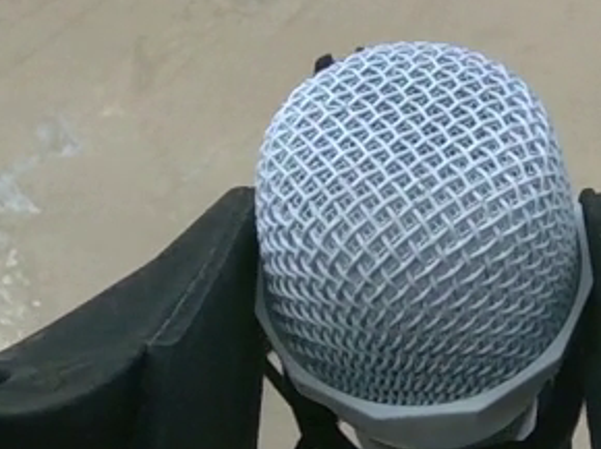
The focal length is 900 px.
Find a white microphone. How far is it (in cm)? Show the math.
Position in the image: (415, 205)
Edges: (259, 283), (579, 212)
Size in pixels = sqrt((579 - 259)^2 + (283 - 212)^2) = 328 px
Physical size ≈ 4.4 cm
Depth = focal length * physical size / size in pixels = 900 * 4.4 / 328 = 12.1 cm
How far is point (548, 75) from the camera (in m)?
0.517
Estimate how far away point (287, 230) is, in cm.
11.8
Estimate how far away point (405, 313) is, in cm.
11.2
